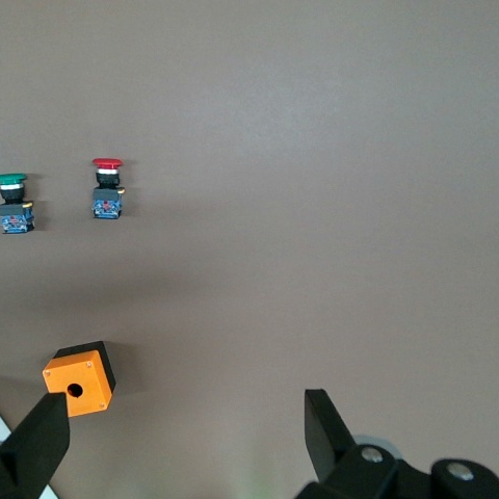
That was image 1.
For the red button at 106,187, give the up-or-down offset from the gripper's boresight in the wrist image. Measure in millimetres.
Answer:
up 100 mm
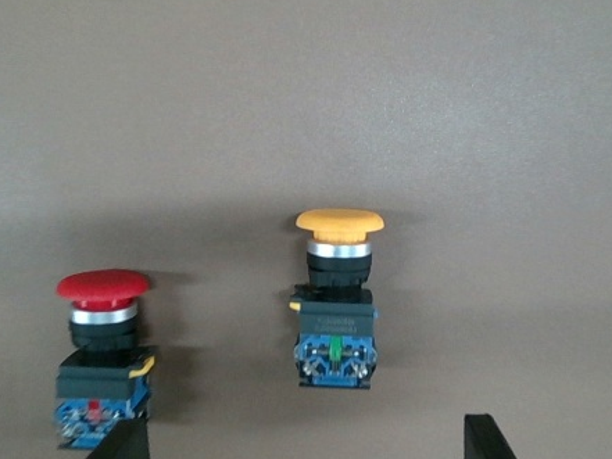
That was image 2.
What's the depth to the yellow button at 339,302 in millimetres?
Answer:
238 mm
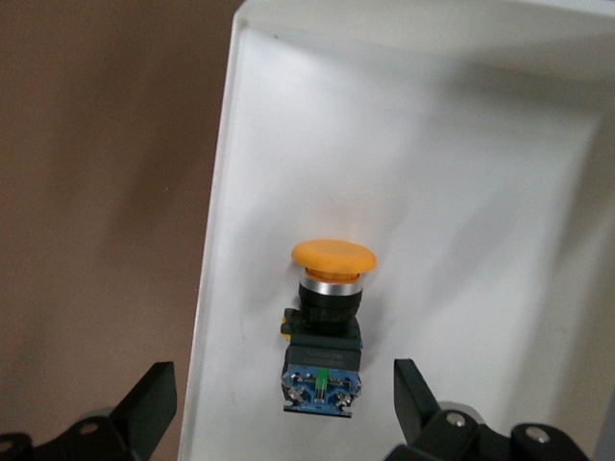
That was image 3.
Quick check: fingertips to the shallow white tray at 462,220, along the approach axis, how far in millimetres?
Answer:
27 mm
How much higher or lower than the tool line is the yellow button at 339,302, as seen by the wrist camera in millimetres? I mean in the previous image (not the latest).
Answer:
up 19 mm
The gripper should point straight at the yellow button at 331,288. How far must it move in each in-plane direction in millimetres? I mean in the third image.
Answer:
right 21 mm / up 34 mm
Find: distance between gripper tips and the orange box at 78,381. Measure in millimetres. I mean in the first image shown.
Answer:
440 mm
